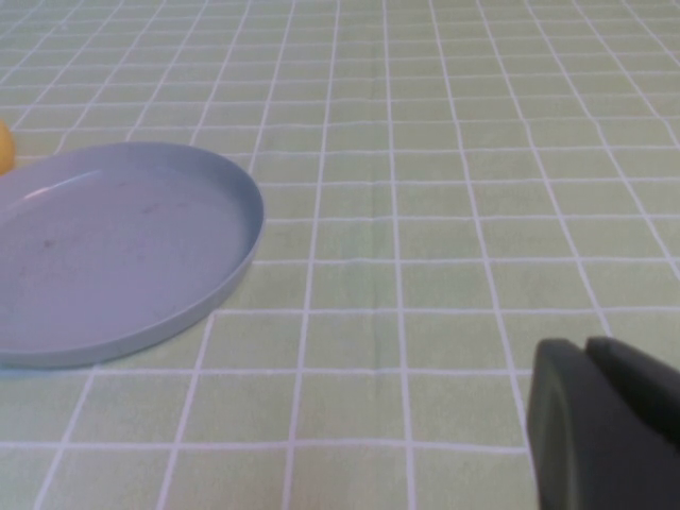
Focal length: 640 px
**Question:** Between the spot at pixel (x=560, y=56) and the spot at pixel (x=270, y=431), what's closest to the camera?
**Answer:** the spot at pixel (x=270, y=431)

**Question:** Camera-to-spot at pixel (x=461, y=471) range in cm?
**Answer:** about 25.8 cm

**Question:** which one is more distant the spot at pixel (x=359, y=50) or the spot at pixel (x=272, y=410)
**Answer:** the spot at pixel (x=359, y=50)

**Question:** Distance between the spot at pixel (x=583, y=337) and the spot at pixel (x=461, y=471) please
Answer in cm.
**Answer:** about 10.0 cm

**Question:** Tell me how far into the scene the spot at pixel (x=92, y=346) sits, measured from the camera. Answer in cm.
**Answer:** about 29.9 cm

